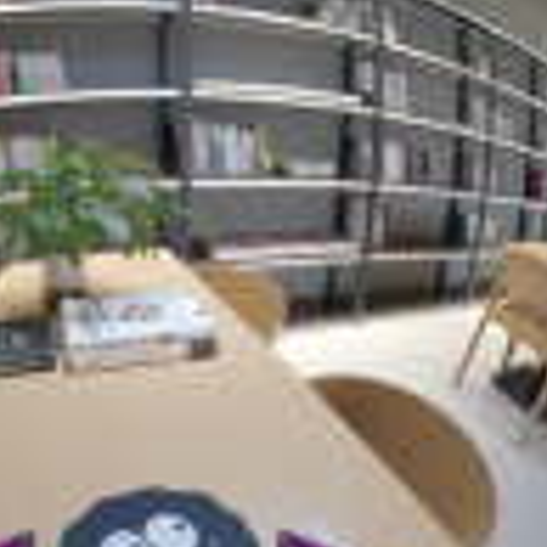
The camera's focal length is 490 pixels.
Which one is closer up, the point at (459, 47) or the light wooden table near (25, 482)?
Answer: the light wooden table near (25, 482)
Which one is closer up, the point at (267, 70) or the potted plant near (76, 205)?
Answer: the potted plant near (76, 205)
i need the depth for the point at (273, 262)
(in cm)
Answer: 260.9 cm
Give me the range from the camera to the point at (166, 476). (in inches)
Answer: 22.3 in
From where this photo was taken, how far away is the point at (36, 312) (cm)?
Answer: 97.8 cm
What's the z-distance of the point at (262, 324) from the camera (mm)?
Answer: 1284 mm
